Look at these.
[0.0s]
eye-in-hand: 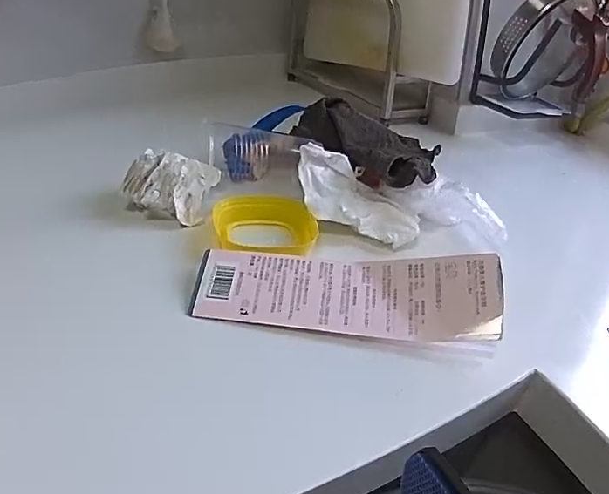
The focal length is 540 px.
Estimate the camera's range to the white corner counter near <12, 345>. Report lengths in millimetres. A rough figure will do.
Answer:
261
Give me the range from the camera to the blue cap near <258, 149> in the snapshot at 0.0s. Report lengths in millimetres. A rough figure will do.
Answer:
454
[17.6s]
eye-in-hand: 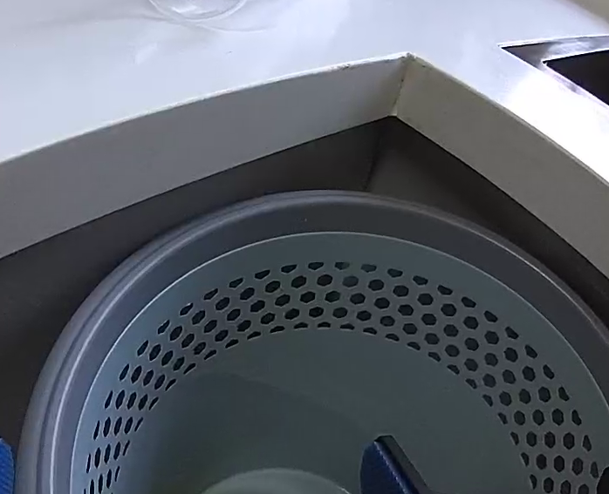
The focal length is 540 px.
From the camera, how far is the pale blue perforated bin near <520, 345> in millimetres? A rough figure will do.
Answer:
272
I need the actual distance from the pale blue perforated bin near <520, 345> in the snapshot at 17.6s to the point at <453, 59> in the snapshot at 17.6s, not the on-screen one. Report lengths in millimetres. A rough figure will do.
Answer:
154
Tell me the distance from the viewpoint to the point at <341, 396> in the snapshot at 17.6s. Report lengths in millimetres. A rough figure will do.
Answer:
343
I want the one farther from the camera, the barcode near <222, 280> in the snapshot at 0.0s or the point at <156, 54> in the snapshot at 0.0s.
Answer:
point at <156, 54> in the snapshot at 0.0s
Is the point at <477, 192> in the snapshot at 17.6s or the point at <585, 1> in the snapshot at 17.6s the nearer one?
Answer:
point at <477, 192> in the snapshot at 17.6s
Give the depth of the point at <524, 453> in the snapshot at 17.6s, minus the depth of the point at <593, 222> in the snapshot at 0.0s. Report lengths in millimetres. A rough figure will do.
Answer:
-239
